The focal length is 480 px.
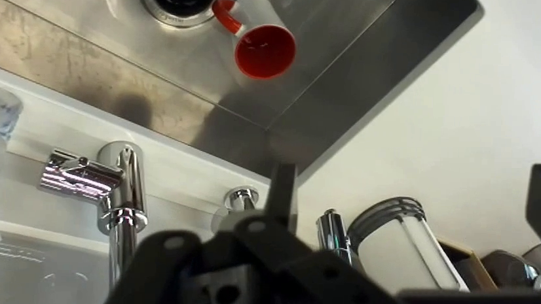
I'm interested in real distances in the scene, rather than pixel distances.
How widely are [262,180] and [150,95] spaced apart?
0.695 ft

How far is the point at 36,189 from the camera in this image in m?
0.593

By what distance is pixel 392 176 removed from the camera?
0.848 m

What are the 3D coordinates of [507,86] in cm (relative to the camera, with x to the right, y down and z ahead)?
(38.8, -10.7, 74.5)

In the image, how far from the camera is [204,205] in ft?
2.487

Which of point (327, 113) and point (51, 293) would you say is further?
point (327, 113)

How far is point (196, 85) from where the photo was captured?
2.682 feet

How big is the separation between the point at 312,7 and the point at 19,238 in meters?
0.507

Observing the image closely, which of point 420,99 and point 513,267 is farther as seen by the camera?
point 513,267

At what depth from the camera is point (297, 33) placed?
0.788m

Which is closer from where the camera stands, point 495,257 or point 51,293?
point 51,293

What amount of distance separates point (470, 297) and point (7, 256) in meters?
0.534

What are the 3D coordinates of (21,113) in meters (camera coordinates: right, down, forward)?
(-0.273, -0.044, 0.568)

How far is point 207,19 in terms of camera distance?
0.739 m

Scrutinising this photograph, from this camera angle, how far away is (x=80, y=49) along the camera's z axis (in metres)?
0.689

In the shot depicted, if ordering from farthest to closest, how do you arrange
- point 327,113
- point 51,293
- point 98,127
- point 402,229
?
point 402,229
point 327,113
point 98,127
point 51,293

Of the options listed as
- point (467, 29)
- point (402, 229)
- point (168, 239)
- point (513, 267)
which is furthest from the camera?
point (513, 267)

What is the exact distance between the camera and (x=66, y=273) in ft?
1.829

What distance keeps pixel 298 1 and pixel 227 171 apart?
288 millimetres

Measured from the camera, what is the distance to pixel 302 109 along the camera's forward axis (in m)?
0.867

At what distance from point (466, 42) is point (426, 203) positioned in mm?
385

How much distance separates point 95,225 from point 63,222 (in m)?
0.039

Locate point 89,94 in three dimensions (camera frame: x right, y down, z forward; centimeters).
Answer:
(-22.6, -7.4, 63.5)
